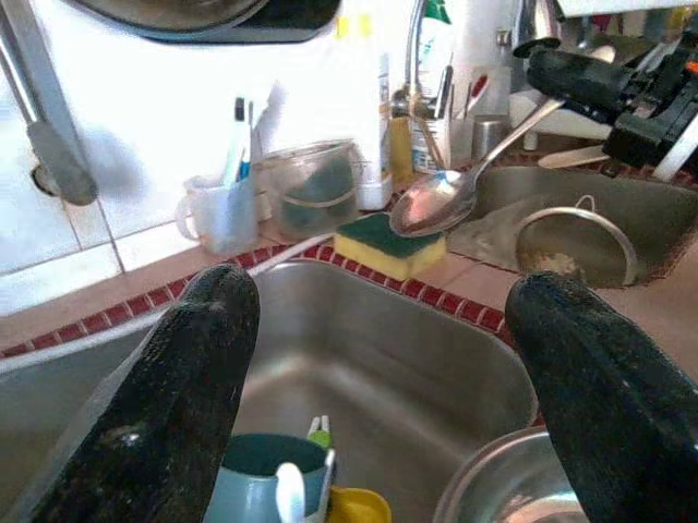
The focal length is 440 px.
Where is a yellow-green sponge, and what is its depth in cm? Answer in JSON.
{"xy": [366, 240], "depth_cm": 43.3}
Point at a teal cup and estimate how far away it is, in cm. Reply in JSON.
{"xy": [243, 496], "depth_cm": 24.9}
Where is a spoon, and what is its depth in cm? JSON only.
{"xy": [440, 201], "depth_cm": 32.2}
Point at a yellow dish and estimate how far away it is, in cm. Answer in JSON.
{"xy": [354, 506], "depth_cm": 32.7}
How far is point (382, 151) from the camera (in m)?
0.545
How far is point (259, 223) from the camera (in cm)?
50.9
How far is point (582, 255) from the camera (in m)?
0.677
